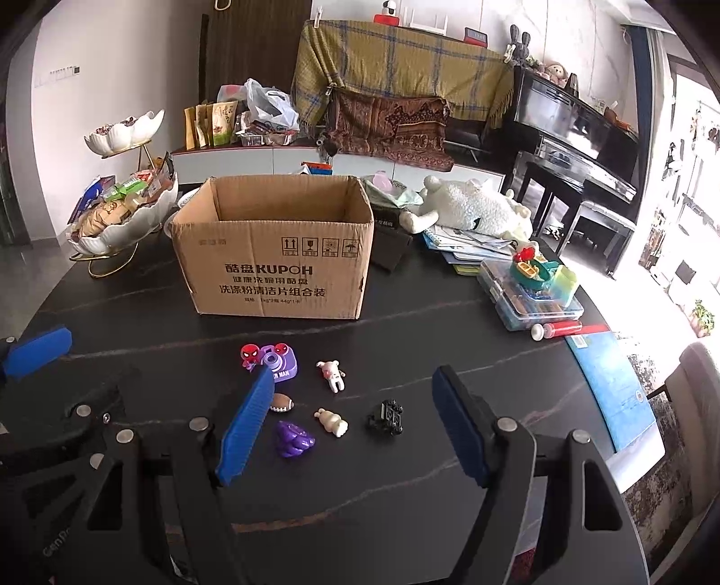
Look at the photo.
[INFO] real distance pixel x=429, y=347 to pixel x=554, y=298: 10.6 inches
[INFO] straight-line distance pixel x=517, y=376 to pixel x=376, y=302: 9.4 inches
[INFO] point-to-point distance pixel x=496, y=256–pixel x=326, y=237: 15.2 inches
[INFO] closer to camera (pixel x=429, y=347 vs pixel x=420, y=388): pixel x=420, y=388
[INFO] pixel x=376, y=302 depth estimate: 16.3 inches
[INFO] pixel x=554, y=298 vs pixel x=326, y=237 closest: pixel x=326, y=237
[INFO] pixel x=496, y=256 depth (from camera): 19.8 inches
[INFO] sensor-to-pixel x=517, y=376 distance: 12.8 inches
